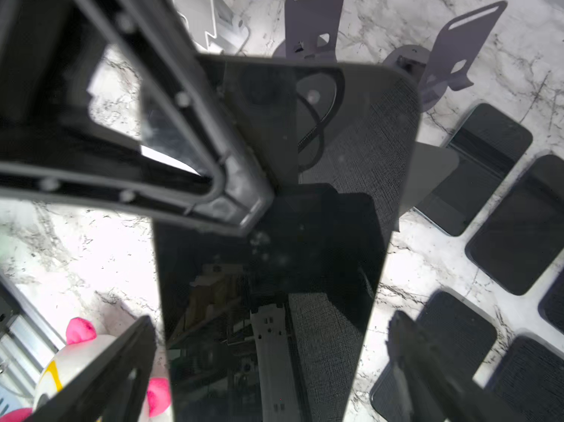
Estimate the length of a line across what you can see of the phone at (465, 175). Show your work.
Physical size ≈ 14.6 cm
Endpoints: (432, 222), (508, 117)
Apparent size = sqrt((508 - 432)^2 + (222 - 117)^2) = 130 px
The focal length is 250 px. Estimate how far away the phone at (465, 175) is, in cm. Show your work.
Depth = focal length * physical size / apparent size = 250 * 14.6 / 130 = 28.1 cm
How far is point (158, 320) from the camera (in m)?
0.320
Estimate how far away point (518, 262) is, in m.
0.279
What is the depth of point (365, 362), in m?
0.291
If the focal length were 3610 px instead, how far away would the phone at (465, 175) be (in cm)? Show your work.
Depth = focal length * physical size / apparent size = 3610 * 14.6 / 130 = 405.4 cm
